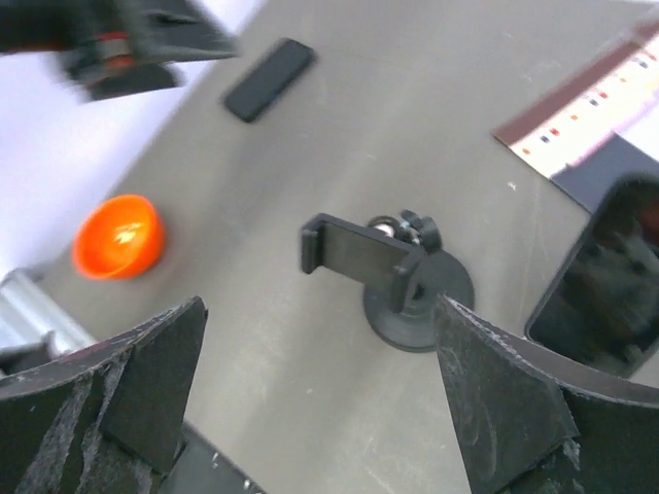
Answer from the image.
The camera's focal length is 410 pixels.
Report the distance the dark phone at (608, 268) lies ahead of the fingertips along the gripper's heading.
The dark phone at (608, 268): 8.0 centimeters.
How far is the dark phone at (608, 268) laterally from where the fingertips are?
18.8 centimeters to the right, approximately.
